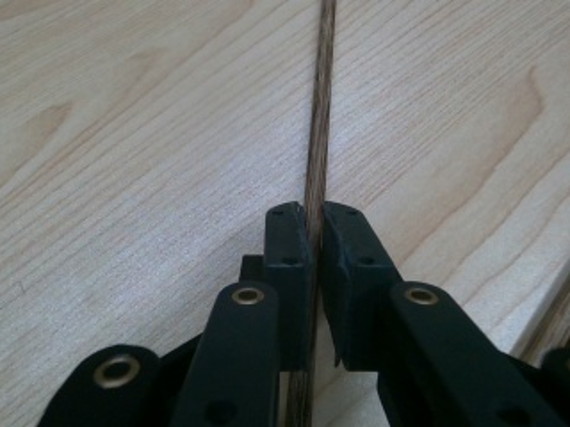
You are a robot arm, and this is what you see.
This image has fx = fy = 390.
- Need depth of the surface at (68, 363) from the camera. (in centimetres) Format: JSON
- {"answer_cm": 10.0}
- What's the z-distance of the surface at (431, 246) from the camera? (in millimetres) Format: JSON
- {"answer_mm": 115}
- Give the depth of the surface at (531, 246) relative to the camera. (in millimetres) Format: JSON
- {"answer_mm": 116}
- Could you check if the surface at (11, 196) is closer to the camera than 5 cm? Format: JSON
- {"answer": false}
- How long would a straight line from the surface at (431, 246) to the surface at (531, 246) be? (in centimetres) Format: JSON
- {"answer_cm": 3.0}
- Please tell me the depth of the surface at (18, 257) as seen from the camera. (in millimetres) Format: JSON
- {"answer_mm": 110}
